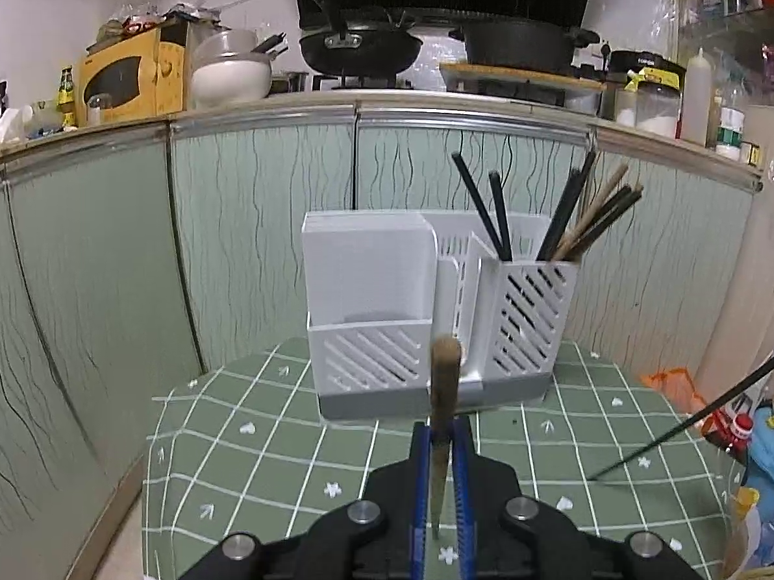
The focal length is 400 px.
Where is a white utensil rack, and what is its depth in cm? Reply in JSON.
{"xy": [412, 277], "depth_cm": 32.2}
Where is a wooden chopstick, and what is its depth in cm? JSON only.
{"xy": [593, 212], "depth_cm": 30.6}
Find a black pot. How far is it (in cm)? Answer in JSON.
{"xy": [510, 42], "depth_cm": 74.3}
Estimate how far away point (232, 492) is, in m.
0.280
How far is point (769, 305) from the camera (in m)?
0.645
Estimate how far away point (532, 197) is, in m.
0.722
